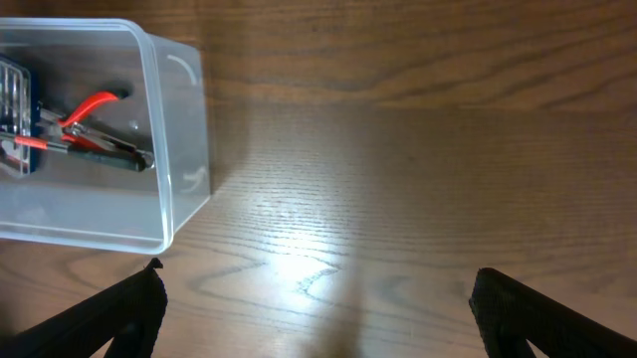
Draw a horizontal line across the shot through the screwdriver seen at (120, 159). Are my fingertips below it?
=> Yes.
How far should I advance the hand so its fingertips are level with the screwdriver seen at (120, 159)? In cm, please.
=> 24.9 cm.
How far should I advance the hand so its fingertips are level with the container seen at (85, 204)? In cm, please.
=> 23.7 cm.
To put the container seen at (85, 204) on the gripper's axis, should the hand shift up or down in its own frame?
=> Down.
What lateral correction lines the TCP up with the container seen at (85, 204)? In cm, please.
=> Left by 25.7 cm.
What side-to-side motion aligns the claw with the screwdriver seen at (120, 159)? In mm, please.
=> Left by 212 mm.
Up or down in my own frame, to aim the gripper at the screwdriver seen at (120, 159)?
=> Down.
